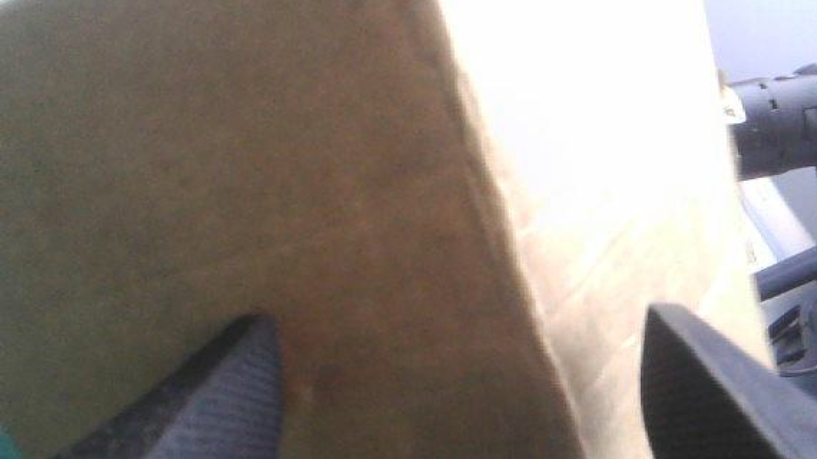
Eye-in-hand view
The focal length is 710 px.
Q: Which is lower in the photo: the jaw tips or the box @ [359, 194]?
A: The jaw tips
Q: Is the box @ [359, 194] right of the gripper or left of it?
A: Left
